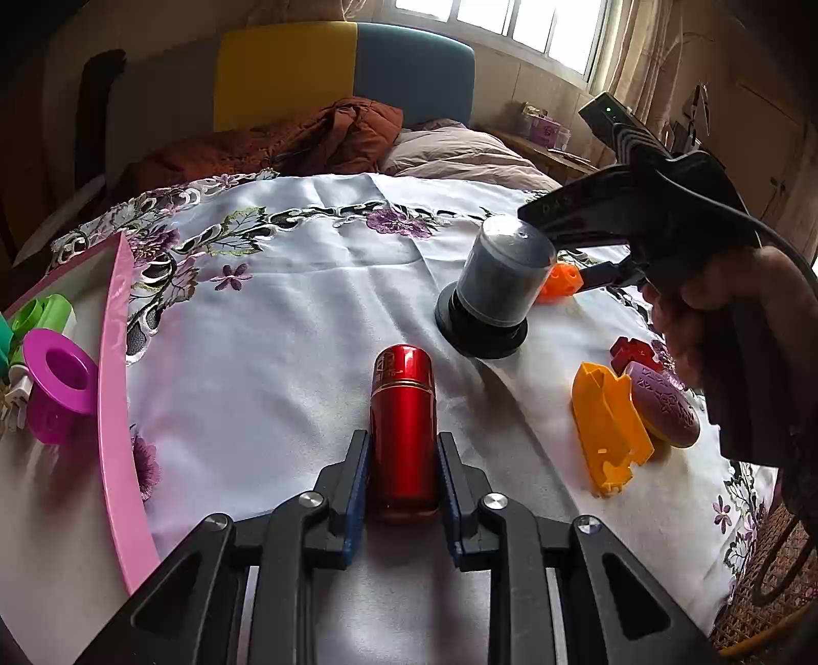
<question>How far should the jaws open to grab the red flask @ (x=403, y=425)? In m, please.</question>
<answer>The real-world width of the red flask @ (x=403, y=425) is close to 0.025 meters.</answer>
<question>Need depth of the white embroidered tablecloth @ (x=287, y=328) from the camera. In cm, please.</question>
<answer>From the viewpoint of this photo, the white embroidered tablecloth @ (x=287, y=328) is 15.7 centimeters away.</answer>
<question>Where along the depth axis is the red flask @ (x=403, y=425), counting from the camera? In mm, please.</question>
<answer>The red flask @ (x=403, y=425) sits 110 millimeters from the camera.</answer>
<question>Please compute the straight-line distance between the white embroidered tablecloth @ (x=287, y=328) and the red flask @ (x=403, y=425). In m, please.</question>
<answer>The 3D distance between the white embroidered tablecloth @ (x=287, y=328) and the red flask @ (x=403, y=425) comes to 0.086 meters.</answer>
